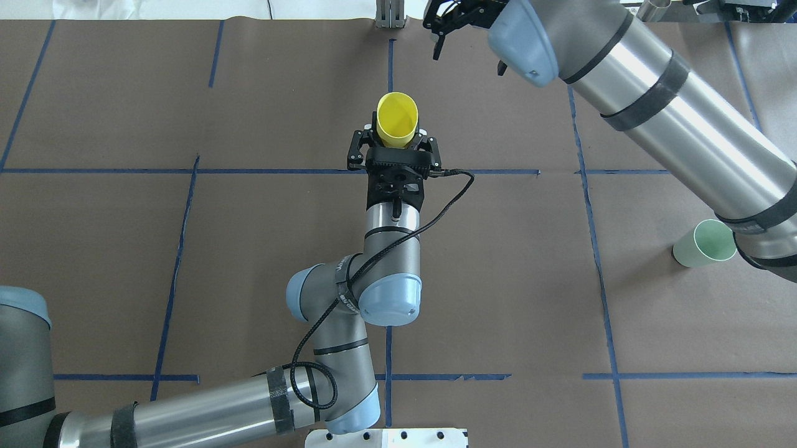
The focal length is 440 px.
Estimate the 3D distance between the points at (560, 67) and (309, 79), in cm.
71.0
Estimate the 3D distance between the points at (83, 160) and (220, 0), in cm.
58.8
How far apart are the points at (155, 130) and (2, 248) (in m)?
0.354
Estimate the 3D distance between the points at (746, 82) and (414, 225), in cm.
92.4
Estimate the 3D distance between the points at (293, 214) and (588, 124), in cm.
65.3
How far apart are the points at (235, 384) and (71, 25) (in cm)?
100.5
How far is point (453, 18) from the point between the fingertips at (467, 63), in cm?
7.6
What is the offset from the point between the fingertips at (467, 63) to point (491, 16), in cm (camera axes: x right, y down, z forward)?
1.7, -2.8, -7.6
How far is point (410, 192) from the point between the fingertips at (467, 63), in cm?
19.5
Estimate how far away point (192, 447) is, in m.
0.497
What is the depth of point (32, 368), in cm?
47.4
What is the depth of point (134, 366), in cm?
75.9
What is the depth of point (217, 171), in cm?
89.5
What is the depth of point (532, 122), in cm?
94.1
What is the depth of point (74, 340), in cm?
77.0
